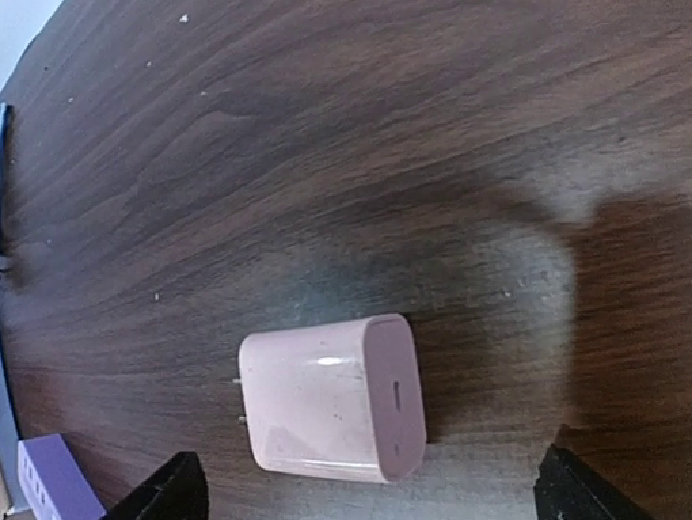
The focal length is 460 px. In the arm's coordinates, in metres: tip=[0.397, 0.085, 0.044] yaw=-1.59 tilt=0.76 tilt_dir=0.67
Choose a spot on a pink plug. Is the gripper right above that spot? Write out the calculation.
Pink plug: at (333, 397)
Where the gripper would land: (392, 470)
Error right in the picture ≈ -0.013 m
Error up in the picture ≈ 0.018 m
Picture right, in the arm's axes = (cos(yaw), sin(yaw)) = (cos(-1.59), sin(-1.59)) = (-0.019, -1.000)
Picture up, in the arm's axes = (-sin(yaw), cos(yaw)) = (1.000, -0.019)
Move = error right × picture right + error up × picture up = -0.013 × (-0.019, -1.000) + 0.018 × (1.000, -0.019) = (0.018, 0.013) m
Target = tip + move = (0.397, 0.085) + (0.018, 0.013) = (0.415, 0.098) m
Distance to move = √(0.018² + 0.013²) = 0.022 m
Lined up (within 0.02 m)? 0.022 ≥ 0.02, so no
